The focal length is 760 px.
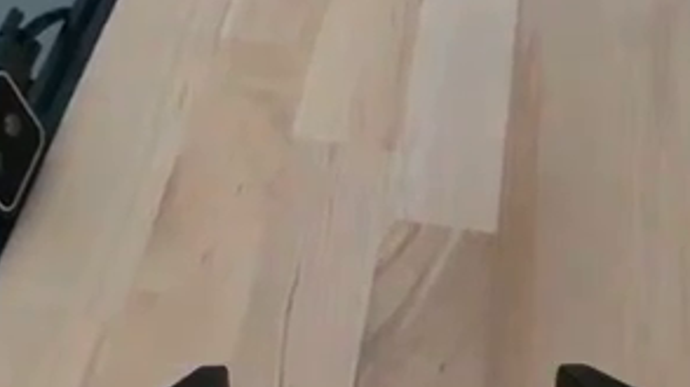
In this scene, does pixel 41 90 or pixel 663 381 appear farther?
pixel 41 90

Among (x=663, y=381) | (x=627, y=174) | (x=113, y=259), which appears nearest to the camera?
(x=663, y=381)

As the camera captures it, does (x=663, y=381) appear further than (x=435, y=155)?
No

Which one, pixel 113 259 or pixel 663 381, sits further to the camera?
pixel 113 259

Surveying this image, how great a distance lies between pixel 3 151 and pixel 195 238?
80mm

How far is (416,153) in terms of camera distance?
0.334 meters

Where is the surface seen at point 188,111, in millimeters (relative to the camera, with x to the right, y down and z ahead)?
(-70, -36, 346)

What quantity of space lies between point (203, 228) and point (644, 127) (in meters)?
0.196

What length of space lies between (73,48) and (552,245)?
0.776 ft

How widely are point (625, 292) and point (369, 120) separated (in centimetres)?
12.9

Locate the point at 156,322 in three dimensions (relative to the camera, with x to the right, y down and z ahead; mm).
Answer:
(-72, 49, 287)

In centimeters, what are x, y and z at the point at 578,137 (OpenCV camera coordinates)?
(10.1, -2.4, 33.9)

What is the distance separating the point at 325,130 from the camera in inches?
13.42

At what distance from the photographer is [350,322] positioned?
28.8cm

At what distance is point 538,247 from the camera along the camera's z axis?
308mm

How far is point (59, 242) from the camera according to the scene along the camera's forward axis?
0.307 meters

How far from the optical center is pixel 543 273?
0.301 m

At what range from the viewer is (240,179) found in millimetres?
325

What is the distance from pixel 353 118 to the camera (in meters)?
0.344

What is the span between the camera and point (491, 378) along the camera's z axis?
276 millimetres

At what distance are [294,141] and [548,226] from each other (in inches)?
4.43

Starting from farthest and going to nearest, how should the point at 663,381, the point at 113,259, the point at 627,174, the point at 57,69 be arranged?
the point at 57,69 > the point at 627,174 > the point at 113,259 > the point at 663,381

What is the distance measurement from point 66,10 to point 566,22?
0.241m
